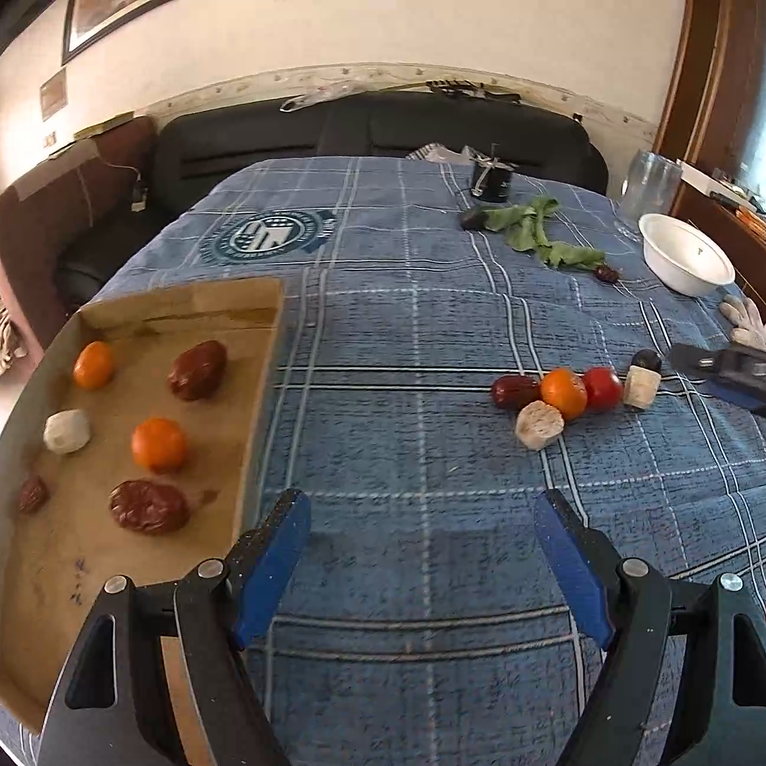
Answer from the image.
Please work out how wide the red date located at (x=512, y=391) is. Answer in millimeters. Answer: 31 mm
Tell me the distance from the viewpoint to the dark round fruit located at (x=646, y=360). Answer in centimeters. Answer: 24.8 cm
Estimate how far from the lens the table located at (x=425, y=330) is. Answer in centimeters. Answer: 26.0 cm
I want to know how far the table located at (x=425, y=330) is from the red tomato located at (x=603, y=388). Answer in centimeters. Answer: 13.1 cm
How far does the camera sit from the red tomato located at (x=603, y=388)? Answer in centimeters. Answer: 21.6 cm
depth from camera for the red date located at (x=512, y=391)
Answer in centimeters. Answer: 21.2 cm
